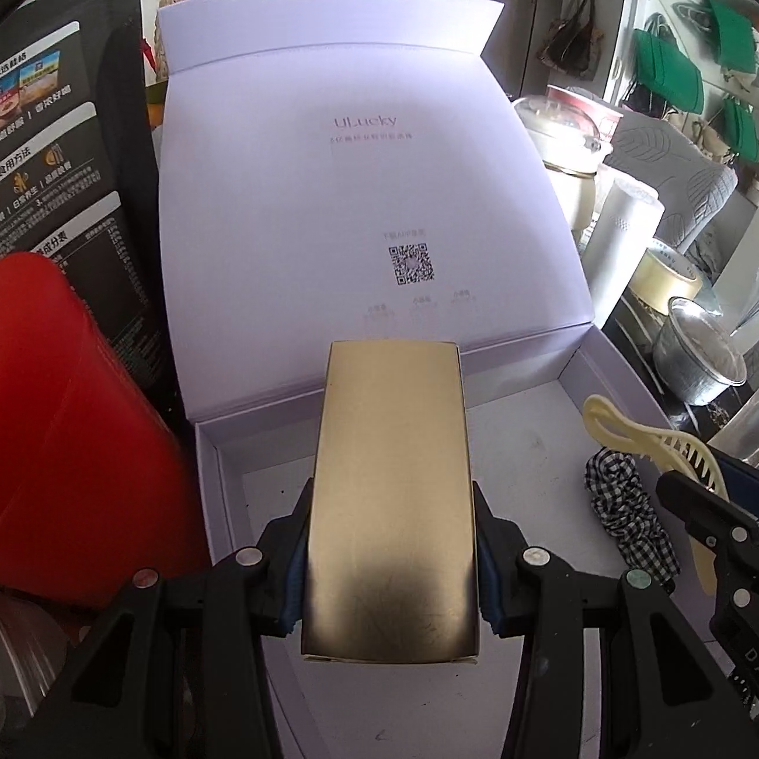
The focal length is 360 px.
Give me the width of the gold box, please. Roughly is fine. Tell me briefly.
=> About 0.04 m.
